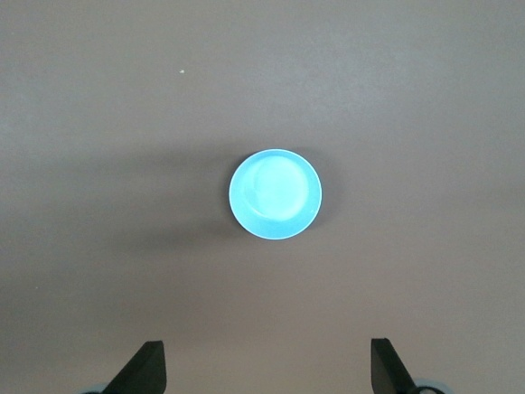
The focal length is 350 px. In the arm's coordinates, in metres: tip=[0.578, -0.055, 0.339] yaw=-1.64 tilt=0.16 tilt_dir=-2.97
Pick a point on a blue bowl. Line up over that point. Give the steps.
Blue bowl: pixel (276, 187)
Going straight down, the gripper lands at: (271, 195)
Error right in the picture ≈ 0.005 m
Error up in the picture ≈ 0.011 m
Picture right, in the arm's axes = (cos(yaw), sin(yaw)) = (cos(-1.64), sin(-1.64)) = (-0.069, -0.998)
Picture up, in the arm's axes = (-sin(yaw), cos(yaw)) = (0.998, -0.069)
Move = error right · picture right + error up · picture up = 0.005 · (-0.069, -0.998) + 0.011 · (0.998, -0.069) = (0.011, -0.006) m
Goal = tip + move = (0.578, -0.055) + (0.011, -0.006) = (0.589, -0.061) m
Length of the move = √(0.011² + (-0.006)²) = 0.013 m
Lined up already (within 0.02 m)? 0.013 < 0.02, so yes
